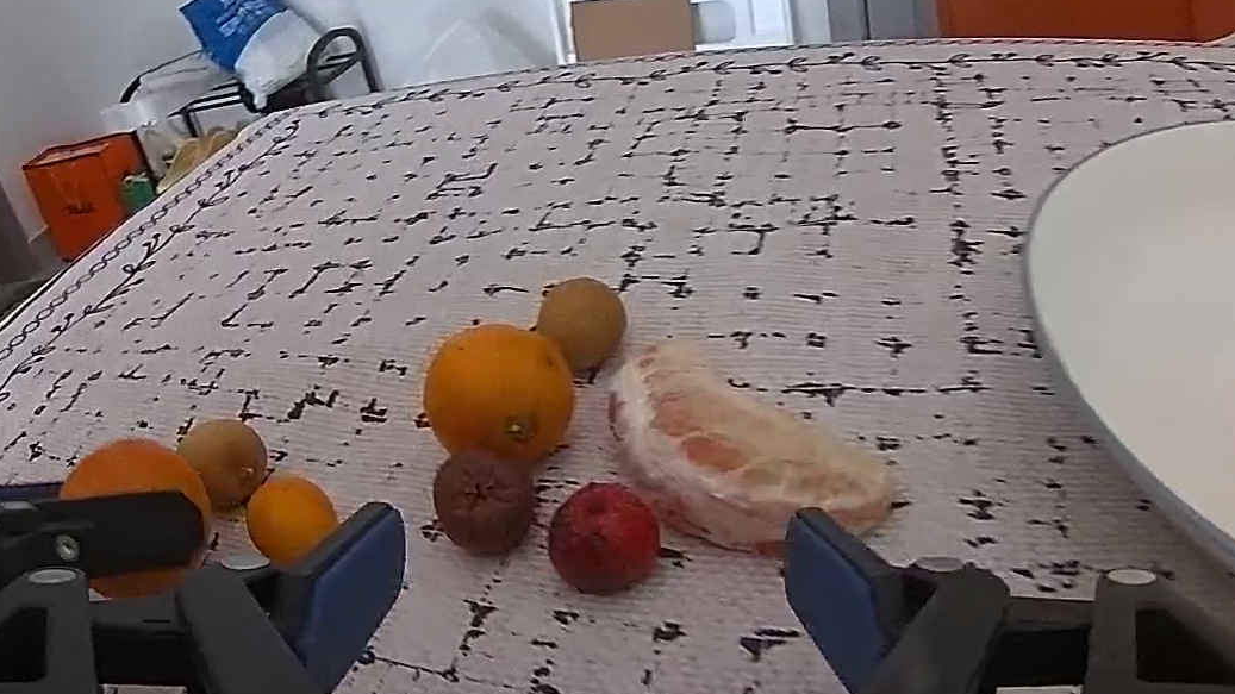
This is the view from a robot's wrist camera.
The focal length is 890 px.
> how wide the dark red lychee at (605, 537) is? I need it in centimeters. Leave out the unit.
2.5
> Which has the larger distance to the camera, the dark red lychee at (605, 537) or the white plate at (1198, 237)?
white plate
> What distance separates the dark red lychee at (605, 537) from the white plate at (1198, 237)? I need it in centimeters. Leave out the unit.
19.9
